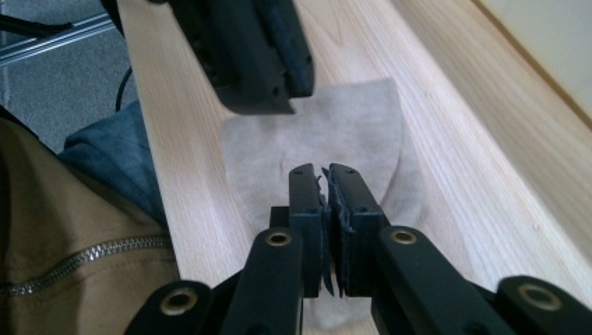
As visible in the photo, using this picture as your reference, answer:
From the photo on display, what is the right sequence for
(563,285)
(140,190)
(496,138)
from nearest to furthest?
(563,285) < (496,138) < (140,190)

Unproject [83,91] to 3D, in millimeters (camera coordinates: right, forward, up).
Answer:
(-711, 1009, 254)

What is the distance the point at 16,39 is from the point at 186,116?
4.670 ft

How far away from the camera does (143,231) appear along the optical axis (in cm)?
18.5

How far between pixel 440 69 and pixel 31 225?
250 millimetres

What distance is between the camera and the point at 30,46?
3.616 ft

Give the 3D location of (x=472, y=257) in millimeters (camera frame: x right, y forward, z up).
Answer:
(80, 136, -41)

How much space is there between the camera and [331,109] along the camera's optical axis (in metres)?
0.17

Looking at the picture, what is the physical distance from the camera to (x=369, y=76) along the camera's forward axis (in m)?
0.18

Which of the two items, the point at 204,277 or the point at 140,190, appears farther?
the point at 140,190

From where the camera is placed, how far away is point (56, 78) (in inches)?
40.96

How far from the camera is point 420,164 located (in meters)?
0.15

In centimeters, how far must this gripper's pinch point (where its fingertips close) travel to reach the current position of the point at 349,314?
6.2

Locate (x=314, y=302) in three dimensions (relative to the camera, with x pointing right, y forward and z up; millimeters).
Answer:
(9, 134, -60)

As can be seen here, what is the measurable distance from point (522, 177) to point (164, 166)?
0.18 meters

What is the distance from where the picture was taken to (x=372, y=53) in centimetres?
18.1

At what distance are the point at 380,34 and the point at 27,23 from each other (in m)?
1.42

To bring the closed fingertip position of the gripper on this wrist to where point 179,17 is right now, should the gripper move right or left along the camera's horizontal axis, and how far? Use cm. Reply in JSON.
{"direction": "left", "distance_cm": 3.9}

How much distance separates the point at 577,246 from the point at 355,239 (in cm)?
13.4

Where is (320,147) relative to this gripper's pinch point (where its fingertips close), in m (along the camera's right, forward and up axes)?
(0.004, 0.045, 0.017)

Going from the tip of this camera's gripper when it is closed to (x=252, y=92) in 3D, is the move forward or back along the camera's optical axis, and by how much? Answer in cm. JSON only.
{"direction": "back", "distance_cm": 2.2}

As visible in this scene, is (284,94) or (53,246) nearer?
(284,94)

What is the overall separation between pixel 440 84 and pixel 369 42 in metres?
0.05

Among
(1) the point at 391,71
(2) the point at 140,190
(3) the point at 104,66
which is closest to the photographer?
(1) the point at 391,71

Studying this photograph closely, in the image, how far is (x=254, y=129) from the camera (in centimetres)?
16.6

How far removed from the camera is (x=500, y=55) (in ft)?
0.57

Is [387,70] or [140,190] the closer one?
[387,70]
